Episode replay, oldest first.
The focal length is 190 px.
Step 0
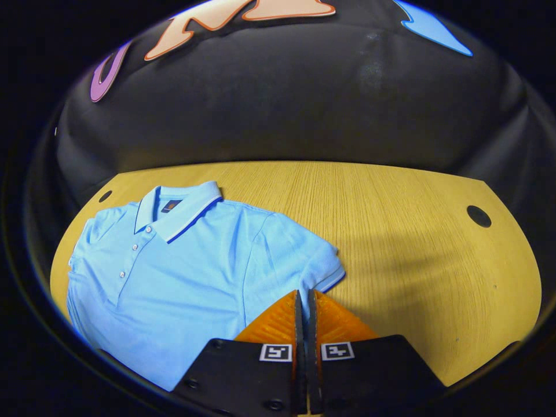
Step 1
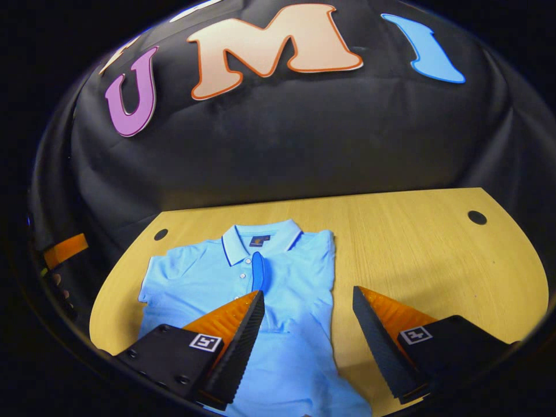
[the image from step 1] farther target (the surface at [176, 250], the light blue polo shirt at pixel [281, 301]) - The surface at [176, 250]
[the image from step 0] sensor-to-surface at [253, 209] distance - 9 inches
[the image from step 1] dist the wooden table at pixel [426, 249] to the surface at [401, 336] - 11 inches
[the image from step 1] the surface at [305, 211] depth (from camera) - 17 inches
